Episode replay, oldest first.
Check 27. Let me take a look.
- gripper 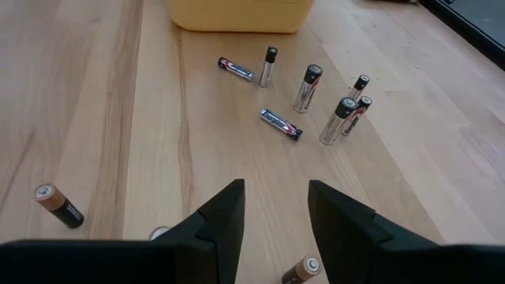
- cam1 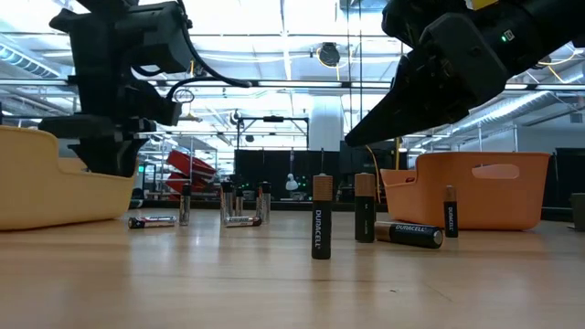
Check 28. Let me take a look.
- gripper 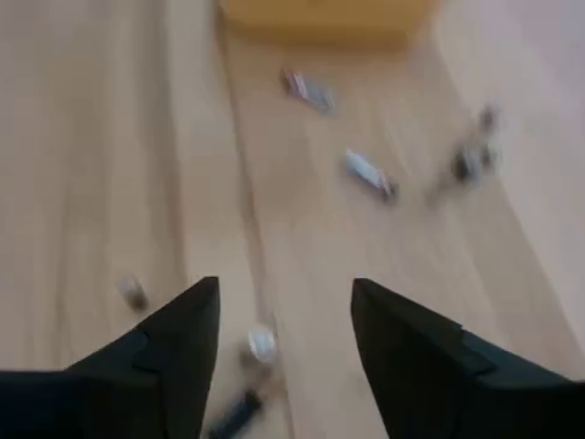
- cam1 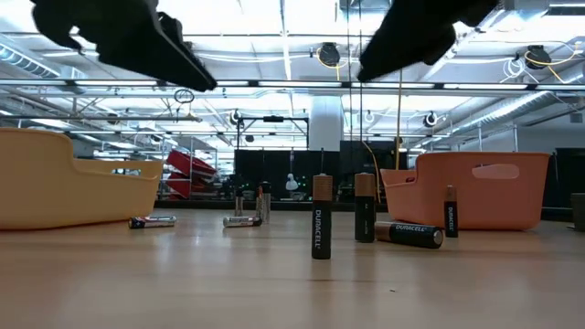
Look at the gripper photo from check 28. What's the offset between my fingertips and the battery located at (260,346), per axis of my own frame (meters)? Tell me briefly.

Roughly 0.006m to the left, 0.086m down and 0.086m forward.

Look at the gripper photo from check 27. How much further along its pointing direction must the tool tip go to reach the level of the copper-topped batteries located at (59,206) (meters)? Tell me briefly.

About 0.020m along the axis.

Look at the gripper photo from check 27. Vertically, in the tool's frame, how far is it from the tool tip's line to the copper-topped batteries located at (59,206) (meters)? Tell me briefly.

A correction of 0.024m down.

